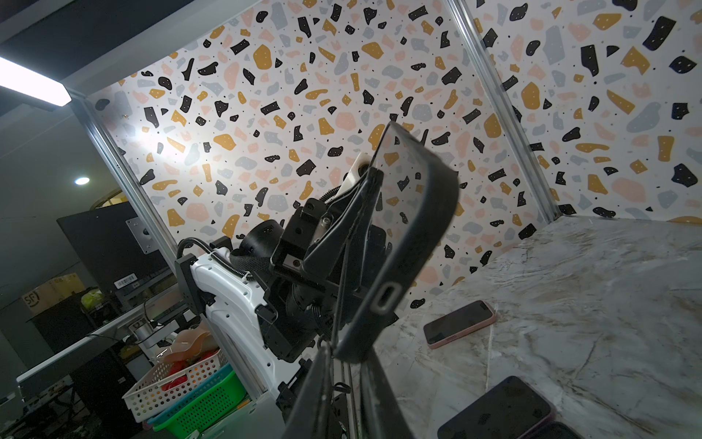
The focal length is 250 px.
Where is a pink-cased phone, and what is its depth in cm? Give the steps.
Position in the image: (454, 314)
Endpoints: (426, 338), (492, 308)
Apparent size = sqrt((492 - 426)^2 + (338 - 308)^2) = 72 px
True size ≈ 15.0 cm
Distance = focal length * true size / apparent size = 250 * 15.0 / 72 = 52.1 cm
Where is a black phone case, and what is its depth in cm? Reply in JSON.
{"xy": [406, 261], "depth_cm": 6.4}
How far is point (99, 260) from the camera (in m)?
0.68
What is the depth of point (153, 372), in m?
0.77
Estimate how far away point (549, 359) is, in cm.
37.8
